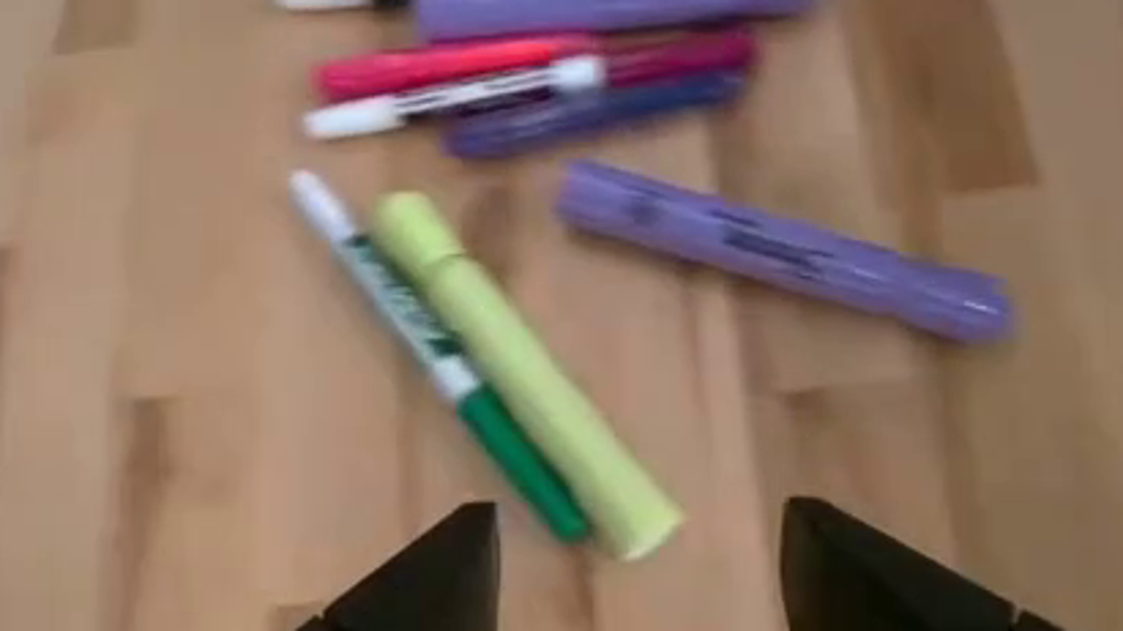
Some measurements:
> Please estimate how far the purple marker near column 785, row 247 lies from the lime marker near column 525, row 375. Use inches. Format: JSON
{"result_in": 2.9}
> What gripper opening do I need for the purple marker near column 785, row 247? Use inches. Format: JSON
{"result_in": 0.7}
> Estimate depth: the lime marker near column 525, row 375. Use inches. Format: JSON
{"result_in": 8.9}
